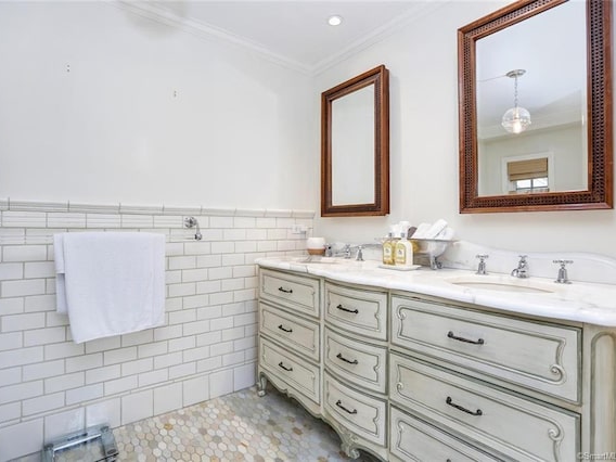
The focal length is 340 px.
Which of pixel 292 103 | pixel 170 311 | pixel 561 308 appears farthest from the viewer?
pixel 292 103

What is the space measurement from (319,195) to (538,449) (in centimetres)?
207

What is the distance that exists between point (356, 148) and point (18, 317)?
2097 millimetres

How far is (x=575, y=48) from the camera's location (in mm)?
1332

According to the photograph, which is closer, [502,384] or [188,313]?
[502,384]

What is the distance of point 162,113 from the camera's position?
2.08 meters

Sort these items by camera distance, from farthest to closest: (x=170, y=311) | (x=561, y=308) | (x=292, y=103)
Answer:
(x=292, y=103)
(x=170, y=311)
(x=561, y=308)

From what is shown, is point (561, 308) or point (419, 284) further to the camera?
point (419, 284)

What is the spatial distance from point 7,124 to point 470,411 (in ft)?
7.65

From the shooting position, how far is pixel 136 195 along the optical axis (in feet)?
6.57

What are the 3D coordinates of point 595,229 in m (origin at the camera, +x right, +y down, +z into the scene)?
(1.15, -0.01, 1.31)

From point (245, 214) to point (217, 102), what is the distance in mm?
760

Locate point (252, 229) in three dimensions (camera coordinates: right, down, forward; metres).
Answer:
(-0.39, -0.01, 2.42)

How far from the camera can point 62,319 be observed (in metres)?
1.80

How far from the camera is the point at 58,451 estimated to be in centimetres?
172

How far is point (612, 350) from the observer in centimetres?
85

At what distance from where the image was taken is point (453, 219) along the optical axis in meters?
1.79

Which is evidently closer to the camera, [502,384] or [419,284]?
[502,384]

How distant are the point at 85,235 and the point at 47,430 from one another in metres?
1.00

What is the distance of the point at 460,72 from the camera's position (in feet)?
5.61

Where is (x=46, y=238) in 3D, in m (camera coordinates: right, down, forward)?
(-1.31, 0.03, 1.76)

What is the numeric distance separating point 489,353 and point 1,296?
6.94ft

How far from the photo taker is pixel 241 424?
195cm
